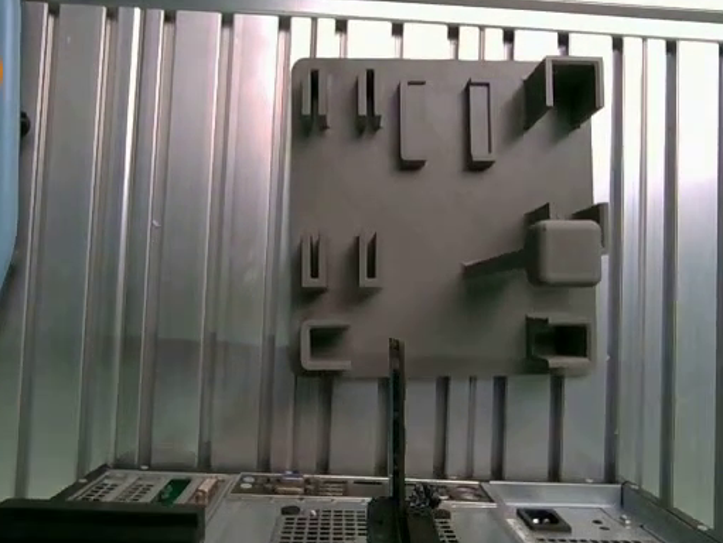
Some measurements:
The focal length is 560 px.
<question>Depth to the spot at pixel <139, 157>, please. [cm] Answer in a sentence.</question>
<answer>The z-distance from the camera to the spot at pixel <139, 157> is 38.1 cm.</answer>
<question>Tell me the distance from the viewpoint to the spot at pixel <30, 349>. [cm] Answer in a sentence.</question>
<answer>The z-distance from the camera to the spot at pixel <30, 349> is 36.9 cm.</answer>
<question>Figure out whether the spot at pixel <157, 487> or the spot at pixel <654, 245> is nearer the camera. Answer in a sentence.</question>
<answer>Of the two, the spot at pixel <654, 245> and the spot at pixel <157, 487>, the one nearest the camera is the spot at pixel <157, 487>.</answer>
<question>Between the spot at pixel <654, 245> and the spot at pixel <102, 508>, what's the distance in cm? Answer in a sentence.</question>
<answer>The distance separating the spot at pixel <654, 245> and the spot at pixel <102, 508> is roughly 37.5 cm.</answer>
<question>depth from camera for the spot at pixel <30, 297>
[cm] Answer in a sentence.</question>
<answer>From where the picture was taken, the spot at pixel <30, 297> is about 37.2 cm away.</answer>
